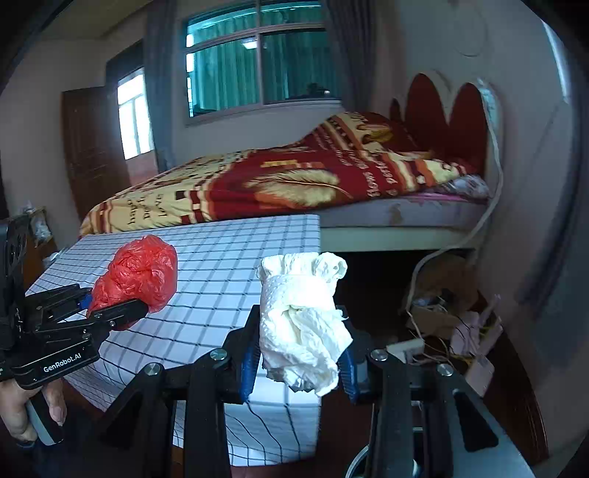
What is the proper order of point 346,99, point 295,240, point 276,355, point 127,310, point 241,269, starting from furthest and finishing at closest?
1. point 346,99
2. point 295,240
3. point 241,269
4. point 127,310
5. point 276,355

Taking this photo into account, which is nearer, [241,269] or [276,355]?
[276,355]

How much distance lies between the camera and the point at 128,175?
2237mm

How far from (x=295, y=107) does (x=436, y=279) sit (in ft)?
5.994

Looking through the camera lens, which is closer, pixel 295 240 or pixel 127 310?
pixel 127 310

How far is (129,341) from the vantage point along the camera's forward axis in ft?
0.942

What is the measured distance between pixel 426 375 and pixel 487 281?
1.007 meters

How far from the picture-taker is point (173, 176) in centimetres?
116.0

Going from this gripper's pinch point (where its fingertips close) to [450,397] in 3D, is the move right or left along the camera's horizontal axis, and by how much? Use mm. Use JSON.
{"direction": "right", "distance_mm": 47}

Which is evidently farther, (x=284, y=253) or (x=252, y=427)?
(x=284, y=253)

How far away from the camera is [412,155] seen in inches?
35.39

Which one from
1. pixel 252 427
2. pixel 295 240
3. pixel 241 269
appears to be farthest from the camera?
pixel 295 240

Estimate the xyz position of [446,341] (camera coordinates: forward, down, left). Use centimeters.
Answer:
(67.0, 33.3, -56.9)

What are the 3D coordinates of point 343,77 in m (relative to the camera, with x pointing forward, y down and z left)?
(1.499, -1.541, -0.410)

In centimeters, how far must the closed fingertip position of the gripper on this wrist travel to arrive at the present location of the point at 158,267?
11.3

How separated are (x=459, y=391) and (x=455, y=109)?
1200 mm

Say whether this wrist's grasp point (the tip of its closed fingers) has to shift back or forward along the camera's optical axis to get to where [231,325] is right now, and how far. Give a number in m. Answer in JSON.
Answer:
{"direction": "forward", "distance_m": 0.189}

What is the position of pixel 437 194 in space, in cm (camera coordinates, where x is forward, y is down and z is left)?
(65.9, -20.7, -49.3)

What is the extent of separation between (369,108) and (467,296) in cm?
179.8

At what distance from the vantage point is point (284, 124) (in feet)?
6.021

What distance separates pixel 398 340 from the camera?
73.0 cm

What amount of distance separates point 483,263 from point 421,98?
1044mm

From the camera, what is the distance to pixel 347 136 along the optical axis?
4.292 feet

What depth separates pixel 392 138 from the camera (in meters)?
1.197

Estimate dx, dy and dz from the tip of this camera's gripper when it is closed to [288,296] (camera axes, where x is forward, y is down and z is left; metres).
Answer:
(-0.033, -0.018, 0.005)

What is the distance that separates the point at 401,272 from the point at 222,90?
7.430 feet

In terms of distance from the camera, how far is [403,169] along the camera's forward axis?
661 mm
